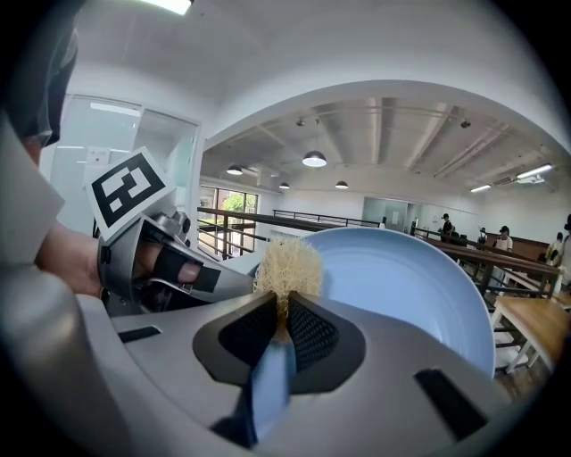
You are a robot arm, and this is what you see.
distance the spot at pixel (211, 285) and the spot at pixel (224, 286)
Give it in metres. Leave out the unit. 0.01
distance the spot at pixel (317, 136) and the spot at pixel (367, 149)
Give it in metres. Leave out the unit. 2.07
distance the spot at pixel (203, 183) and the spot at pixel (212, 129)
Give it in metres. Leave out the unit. 3.81
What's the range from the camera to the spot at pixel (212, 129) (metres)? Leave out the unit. 1.80
